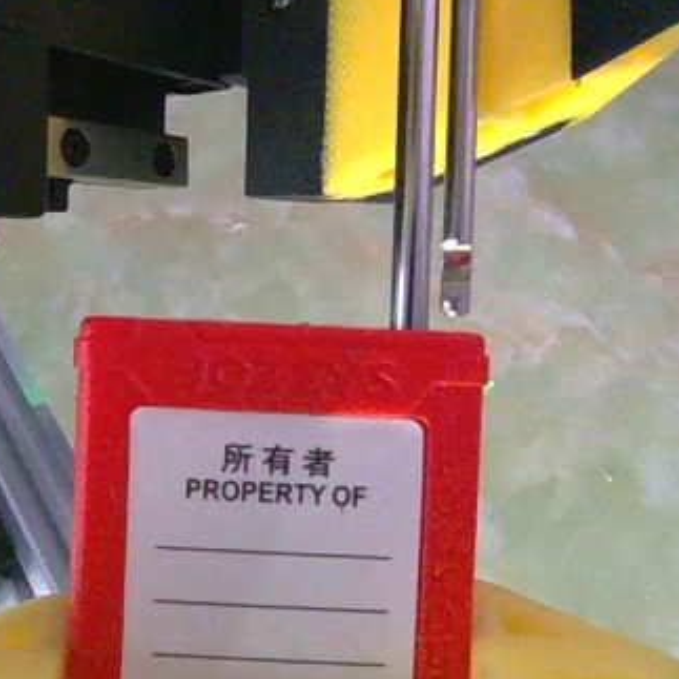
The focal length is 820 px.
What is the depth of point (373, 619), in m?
0.074
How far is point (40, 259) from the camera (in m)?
0.388
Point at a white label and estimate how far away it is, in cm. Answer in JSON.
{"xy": [272, 564], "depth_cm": 7.4}
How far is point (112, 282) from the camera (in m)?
0.358
